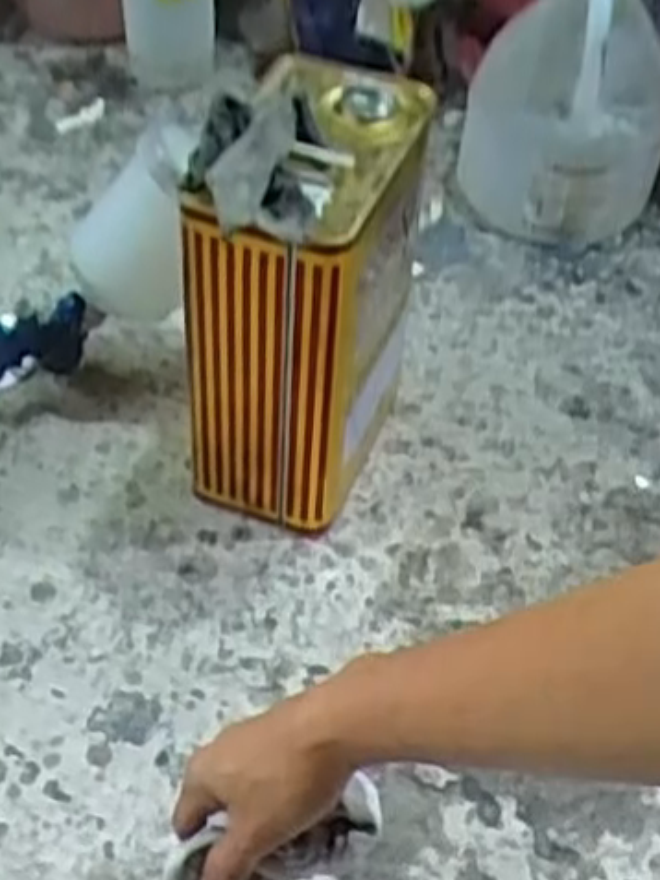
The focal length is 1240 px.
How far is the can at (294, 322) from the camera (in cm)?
79.5
